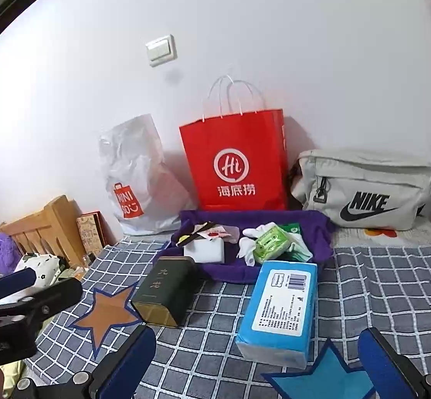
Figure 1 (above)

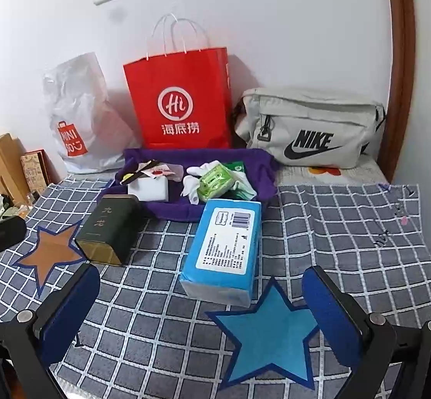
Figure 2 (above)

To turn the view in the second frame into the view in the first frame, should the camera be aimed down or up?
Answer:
up
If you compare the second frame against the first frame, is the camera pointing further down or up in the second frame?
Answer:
down
